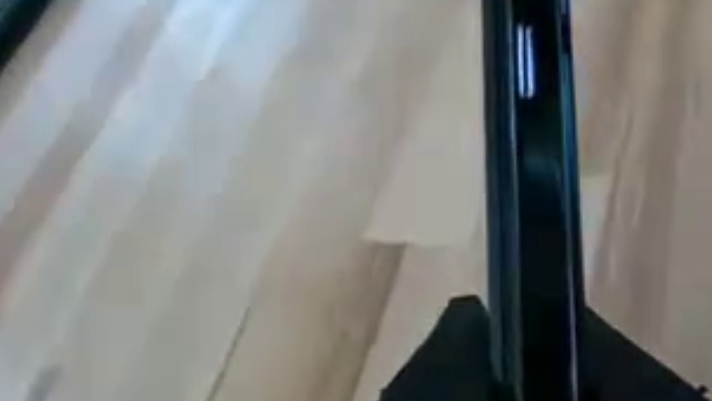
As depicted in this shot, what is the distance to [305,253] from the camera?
11.38 inches

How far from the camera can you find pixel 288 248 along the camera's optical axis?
0.966ft

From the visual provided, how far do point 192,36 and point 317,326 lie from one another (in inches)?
8.42

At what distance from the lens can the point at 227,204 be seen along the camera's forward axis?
327 millimetres

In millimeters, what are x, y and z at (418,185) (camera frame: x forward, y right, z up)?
(280, 24, 6)

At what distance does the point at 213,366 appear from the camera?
0.280 m

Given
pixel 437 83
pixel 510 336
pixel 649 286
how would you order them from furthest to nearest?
pixel 437 83
pixel 649 286
pixel 510 336

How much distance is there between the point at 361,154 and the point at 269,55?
97 mm

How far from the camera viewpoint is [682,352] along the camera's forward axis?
198mm

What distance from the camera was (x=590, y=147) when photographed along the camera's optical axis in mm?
251

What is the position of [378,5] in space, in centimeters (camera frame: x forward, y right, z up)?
(35.5, 1.1, 9.0)

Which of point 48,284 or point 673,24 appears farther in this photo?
point 48,284

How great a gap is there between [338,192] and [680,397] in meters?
0.231

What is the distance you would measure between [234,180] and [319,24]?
0.090 metres

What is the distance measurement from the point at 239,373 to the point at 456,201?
0.097m

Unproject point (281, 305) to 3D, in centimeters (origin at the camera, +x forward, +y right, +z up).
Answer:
(28.0, -2.6, -3.8)

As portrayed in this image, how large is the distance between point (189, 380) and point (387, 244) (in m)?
0.087

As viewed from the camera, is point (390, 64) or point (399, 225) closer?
point (399, 225)

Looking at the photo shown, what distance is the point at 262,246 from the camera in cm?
30.2

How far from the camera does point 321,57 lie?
0.353m

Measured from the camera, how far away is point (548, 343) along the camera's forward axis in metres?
0.077

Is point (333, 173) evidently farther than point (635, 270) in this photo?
Yes

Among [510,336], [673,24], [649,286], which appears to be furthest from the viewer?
[673,24]
